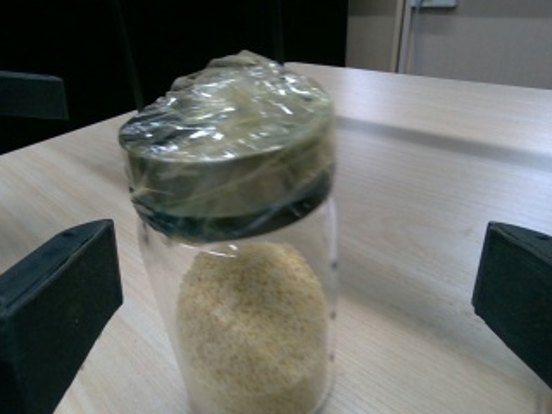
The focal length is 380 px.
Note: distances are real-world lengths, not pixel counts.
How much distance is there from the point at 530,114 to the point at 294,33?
969mm

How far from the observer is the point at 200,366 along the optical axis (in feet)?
0.377

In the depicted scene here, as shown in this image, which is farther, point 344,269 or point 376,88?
point 376,88

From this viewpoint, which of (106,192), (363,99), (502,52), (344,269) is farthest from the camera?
(502,52)

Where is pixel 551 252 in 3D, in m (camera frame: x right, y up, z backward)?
(0.054, -0.009, -0.076)

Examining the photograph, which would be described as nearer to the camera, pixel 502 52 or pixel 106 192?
pixel 106 192

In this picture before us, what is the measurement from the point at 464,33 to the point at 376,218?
154.9 cm

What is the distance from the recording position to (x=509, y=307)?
84mm

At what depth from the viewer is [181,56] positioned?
102.9 centimetres

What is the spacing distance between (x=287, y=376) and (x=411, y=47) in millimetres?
1763

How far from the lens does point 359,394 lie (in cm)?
14.5

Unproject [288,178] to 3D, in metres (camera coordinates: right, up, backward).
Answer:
(0.003, 0.006, -0.082)

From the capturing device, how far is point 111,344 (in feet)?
0.555

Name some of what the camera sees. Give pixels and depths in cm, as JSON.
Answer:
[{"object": "jar", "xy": [240, 250], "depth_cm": 8.7}]

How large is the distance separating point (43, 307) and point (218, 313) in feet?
0.148

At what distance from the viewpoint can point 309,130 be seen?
3.26 inches

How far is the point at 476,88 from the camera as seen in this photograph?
0.457 metres

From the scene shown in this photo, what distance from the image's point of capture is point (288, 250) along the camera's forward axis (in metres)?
0.092
